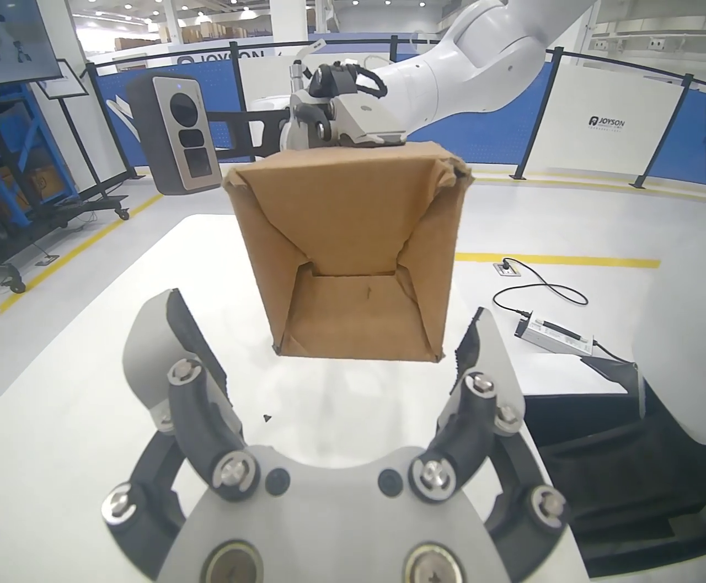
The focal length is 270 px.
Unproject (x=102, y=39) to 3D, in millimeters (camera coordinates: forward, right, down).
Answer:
(2809, -2887, -3157)

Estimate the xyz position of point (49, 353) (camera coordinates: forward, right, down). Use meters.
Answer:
(0.319, -0.378, 0.075)

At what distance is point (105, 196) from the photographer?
2.45m

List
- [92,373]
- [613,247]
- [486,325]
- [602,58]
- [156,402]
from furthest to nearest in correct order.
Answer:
[602,58], [613,247], [92,373], [486,325], [156,402]

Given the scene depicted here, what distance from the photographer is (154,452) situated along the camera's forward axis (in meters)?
0.07

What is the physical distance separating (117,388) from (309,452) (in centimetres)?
23.4

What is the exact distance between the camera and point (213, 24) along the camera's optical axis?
3.34m

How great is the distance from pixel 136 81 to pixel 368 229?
0.511 feet

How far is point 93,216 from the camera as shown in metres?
2.18

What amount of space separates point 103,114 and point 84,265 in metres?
2.14

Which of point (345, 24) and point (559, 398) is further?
point (345, 24)

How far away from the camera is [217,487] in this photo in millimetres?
55

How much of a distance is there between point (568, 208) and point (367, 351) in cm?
298.8

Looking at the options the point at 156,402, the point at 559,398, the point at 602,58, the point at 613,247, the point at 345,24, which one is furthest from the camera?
the point at 345,24

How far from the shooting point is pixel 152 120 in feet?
0.47

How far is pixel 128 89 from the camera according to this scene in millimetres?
135

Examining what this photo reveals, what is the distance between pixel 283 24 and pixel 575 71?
3477 millimetres

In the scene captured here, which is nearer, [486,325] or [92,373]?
[486,325]

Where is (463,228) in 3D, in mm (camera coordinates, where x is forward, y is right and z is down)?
(1936, 932, -501)

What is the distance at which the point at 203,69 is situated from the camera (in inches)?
91.79

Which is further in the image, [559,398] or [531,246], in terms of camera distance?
[531,246]

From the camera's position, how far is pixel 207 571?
0.04m

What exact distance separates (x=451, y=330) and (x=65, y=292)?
1970 millimetres
